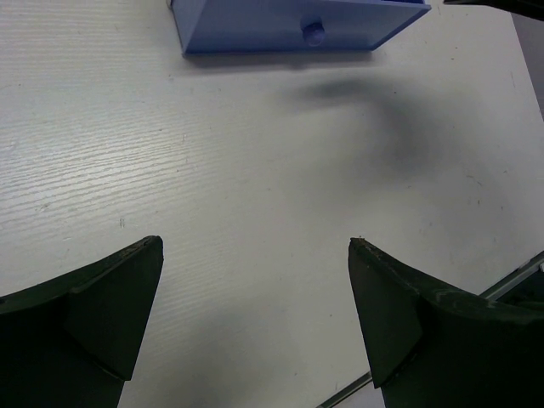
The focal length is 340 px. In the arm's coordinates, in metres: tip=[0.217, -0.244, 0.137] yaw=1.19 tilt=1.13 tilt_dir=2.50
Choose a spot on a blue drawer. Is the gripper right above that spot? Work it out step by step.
Blue drawer: at (212, 25)
Going straight down, the gripper lands at: (182, 254)
Offset right in the image ~ 0.002 m
Offset up in the image ~ 0.168 m
Image right, in the arm's axes = (cos(yaw), sin(yaw)) = (cos(1.19), sin(1.19)) = (0.372, 0.928)
Image up, in the arm's axes = (-sin(yaw), cos(yaw)) = (-0.928, 0.372)
Move = offset right * image right + offset up * image up = 0.002 * (0.372, 0.928) + 0.168 * (-0.928, 0.372) = (-0.155, 0.064) m
Target = tip + move = (0.217, -0.244) + (-0.155, 0.064) = (0.062, -0.180) m
Distance to move = sqrt((-0.155)**2 + 0.064**2) = 0.168 m
Lined up (within 0.02 m)? 0.168 >= 0.02, so no
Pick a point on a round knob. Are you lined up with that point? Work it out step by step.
Round knob: at (314, 31)
Going straight down, the gripper lands at: (182, 254)
Offset right in the image ~ 0.092 m
Offset up in the image ~ 0.191 m
Image right, in the arm's axes = (cos(yaw), sin(yaw)) = (cos(1.19), sin(1.19)) = (0.372, 0.928)
Image up, in the arm's axes = (-sin(yaw), cos(yaw)) = (-0.928, 0.372)
Move = offset right * image right + offset up * image up = 0.092 * (0.372, 0.928) + 0.191 * (-0.928, 0.372) = (-0.143, 0.156) m
Target = tip + move = (0.217, -0.244) + (-0.143, 0.156) = (0.074, -0.088) m
Distance to move = sqrt((-0.143)**2 + 0.156**2) = 0.212 m
Lined up (within 0.02 m)? 0.212 >= 0.02, so no
